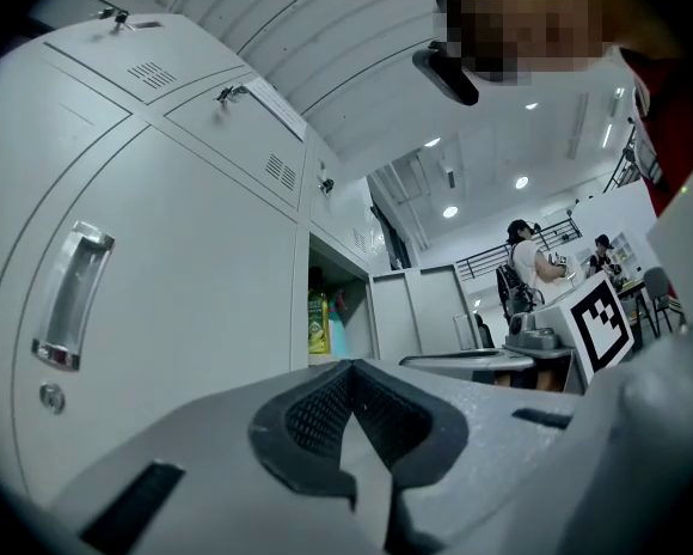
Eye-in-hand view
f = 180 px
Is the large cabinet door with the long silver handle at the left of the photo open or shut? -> The large cabinet door at the left is shut.
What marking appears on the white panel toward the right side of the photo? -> The panel bears a black-and-white square marker with a blocky pattern inside a thick black border.
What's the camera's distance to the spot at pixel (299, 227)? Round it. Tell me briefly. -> Maybe 31 centimetres.
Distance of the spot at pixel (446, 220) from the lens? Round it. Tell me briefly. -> About 487 centimetres.
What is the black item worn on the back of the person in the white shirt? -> A backpack.
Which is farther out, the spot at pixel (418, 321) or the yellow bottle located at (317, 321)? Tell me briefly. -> The spot at pixel (418, 321), by depth.
